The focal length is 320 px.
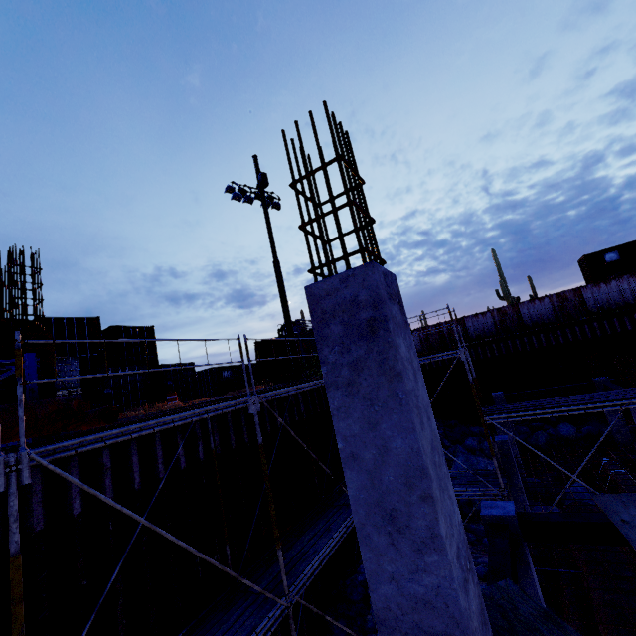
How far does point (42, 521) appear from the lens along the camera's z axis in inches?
187

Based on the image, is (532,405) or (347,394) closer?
(347,394)

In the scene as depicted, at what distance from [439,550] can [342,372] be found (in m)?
1.26

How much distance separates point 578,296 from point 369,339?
1101 inches

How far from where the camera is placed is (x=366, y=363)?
2.29m

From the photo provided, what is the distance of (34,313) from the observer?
9.38 m

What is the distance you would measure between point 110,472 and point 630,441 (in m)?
22.5

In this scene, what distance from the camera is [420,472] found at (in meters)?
2.07

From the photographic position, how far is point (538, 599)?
572cm

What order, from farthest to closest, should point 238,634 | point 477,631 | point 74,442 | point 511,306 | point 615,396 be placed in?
point 511,306 > point 615,396 > point 238,634 > point 74,442 > point 477,631

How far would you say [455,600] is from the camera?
6.35 ft

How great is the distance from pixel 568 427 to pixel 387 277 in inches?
872

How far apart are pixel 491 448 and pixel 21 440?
10.1 m

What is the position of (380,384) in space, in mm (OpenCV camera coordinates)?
(436, 464, 2232)

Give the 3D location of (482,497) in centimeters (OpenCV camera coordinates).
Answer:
(464, 506, 898)

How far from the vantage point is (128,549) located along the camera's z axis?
18.2 ft

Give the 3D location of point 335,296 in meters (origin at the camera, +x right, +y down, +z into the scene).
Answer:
(0.13, -0.16, 2.44)

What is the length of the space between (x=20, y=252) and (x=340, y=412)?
1212 cm

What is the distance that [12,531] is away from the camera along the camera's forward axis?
3359mm

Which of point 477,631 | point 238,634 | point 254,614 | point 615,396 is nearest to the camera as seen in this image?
point 477,631

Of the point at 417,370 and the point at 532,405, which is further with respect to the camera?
the point at 532,405

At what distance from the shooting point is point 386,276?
2.52m
